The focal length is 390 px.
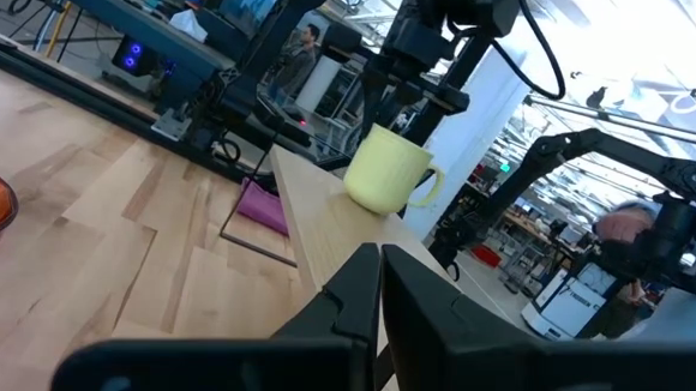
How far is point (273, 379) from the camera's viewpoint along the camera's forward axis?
35 millimetres

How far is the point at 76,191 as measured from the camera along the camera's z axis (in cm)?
42.5

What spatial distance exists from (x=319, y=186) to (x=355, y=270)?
35.0 centimetres

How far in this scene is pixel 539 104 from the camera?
4237 millimetres

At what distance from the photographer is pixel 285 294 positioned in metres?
0.488

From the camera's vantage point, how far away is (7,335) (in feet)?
0.816

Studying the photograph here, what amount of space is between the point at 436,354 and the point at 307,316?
0.022 m

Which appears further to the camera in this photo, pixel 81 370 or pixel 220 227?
pixel 220 227

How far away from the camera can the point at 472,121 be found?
3.545 meters

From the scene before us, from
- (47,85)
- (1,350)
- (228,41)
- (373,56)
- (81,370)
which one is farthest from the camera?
(228,41)

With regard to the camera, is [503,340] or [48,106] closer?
[503,340]

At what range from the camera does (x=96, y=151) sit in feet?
1.742

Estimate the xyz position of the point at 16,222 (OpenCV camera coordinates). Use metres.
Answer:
(-0.292, 0.024, 0.336)

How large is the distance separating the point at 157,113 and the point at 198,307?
549mm

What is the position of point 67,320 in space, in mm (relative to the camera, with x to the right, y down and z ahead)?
(-206, 92, 282)

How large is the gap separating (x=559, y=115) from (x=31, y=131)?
15.353 feet

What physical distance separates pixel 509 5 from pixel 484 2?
37 millimetres

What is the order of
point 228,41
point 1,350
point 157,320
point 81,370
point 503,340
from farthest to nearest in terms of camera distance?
point 228,41 → point 157,320 → point 1,350 → point 503,340 → point 81,370

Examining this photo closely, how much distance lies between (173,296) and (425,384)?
0.358m

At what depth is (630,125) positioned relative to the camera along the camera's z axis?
157.13 inches

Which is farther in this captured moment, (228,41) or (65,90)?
(228,41)

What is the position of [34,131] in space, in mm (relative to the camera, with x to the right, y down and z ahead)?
(-398, -81, 484)

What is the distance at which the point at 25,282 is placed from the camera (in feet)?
0.950
